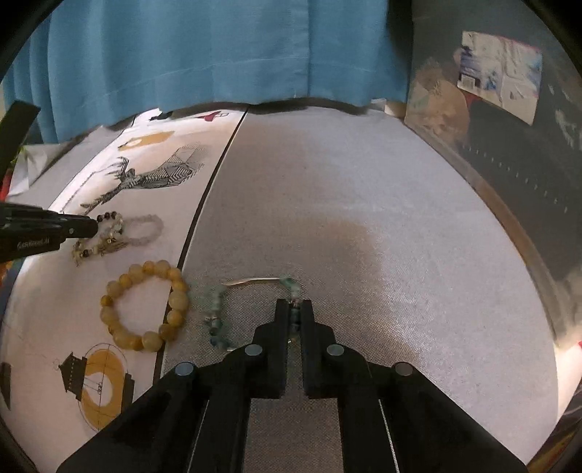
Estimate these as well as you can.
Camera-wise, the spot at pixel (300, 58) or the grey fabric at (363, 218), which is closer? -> grey fabric at (363, 218)
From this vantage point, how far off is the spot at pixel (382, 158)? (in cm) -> 27.4
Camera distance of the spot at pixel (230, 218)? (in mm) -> 183
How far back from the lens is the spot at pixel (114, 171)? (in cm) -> 24.9
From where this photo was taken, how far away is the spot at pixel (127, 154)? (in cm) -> 28.8
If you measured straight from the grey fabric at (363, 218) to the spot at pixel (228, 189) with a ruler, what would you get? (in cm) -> 13.2
